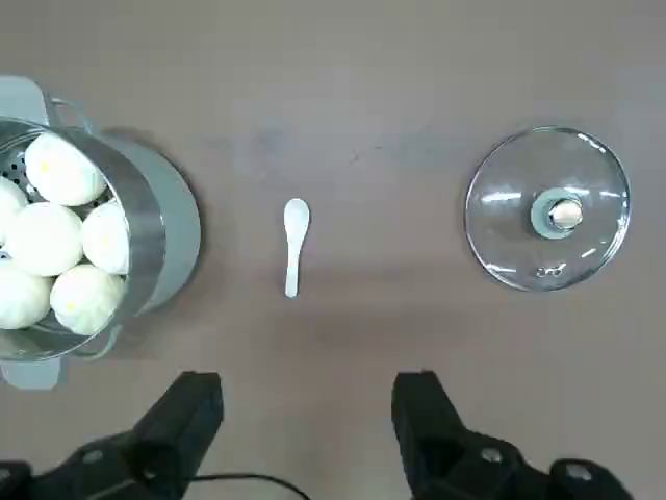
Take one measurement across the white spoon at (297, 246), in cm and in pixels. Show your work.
Real size ≈ 14.0 cm
Opposite edges: (297, 199), (297, 294)
Size in pixels = 294 - 199 = 95 px
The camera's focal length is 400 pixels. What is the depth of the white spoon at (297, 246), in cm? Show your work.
Depth = focal length · real size / size in pixels = 400 · 14.0 / 95 = 58.9 cm
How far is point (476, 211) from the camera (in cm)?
57.8
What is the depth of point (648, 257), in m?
0.592
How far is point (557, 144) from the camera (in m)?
0.563
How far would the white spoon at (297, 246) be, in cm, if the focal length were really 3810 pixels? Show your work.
Depth = focal length · real size / size in pixels = 3810 · 14.0 / 95 = 561.5 cm
